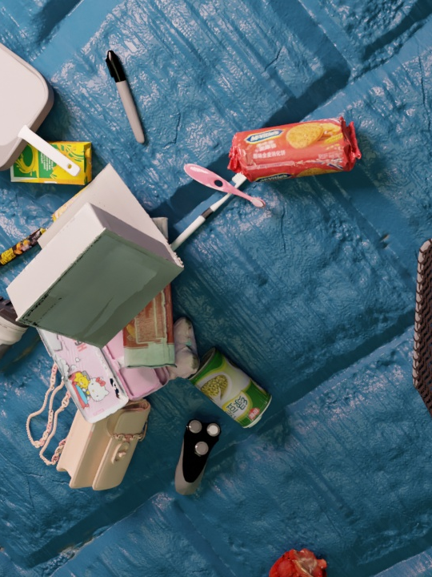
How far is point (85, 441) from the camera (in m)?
1.163
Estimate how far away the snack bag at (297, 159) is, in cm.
101.4
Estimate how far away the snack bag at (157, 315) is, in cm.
109.7
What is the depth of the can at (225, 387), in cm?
114.5
